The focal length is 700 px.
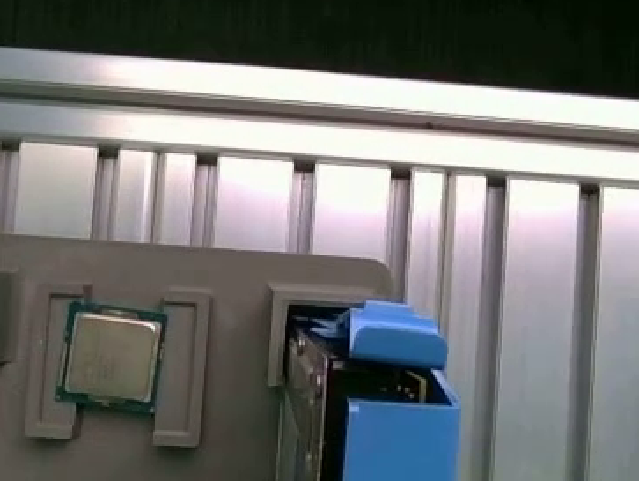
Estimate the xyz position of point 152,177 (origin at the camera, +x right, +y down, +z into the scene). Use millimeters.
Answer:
(-67, -25, 279)

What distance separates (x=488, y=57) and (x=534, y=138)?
91.0 cm

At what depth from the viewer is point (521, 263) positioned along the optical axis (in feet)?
0.941

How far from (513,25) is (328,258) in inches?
39.21

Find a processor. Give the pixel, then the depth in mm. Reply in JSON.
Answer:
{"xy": [113, 356], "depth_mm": 253}

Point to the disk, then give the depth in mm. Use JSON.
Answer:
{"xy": [377, 474], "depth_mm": 121}

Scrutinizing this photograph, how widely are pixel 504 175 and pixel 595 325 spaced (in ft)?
0.237

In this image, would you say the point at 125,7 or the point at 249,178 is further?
the point at 125,7

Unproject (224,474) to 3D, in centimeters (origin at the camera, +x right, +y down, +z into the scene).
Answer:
(-3.7, 9.0, 26.4)

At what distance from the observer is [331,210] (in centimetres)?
28.2

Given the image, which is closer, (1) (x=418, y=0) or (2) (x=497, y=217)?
(2) (x=497, y=217)

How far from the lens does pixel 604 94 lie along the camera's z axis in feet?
3.797

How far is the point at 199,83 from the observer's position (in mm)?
281

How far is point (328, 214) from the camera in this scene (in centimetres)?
28.2

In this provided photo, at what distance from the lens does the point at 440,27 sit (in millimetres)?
1142

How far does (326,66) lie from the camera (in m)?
1.127

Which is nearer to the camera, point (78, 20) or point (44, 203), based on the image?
point (44, 203)

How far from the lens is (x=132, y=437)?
0.263 metres
